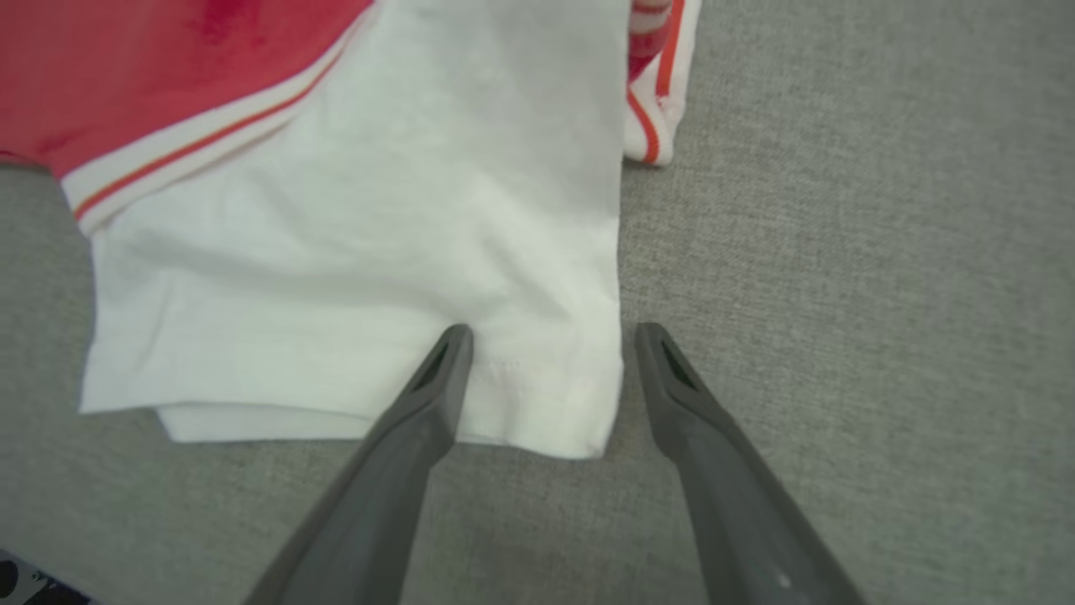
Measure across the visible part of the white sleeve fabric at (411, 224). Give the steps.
Real size ≈ 12.2 cm
Opposite edges: (111, 218), (617, 229)
Size in pixels = √((617 − 111)² + (229 − 218)²) = 506 px
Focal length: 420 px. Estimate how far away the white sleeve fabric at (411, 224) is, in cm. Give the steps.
Distance = focal length × real size / size in pixels = 420 × 12.2 / 506 = 10.1 cm
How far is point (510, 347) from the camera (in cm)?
9.8
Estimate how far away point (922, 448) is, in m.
0.088
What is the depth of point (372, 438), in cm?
7.3
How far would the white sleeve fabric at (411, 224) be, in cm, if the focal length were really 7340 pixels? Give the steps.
Distance = focal length × real size / size in pixels = 7340 × 12.2 / 506 = 177.0 cm
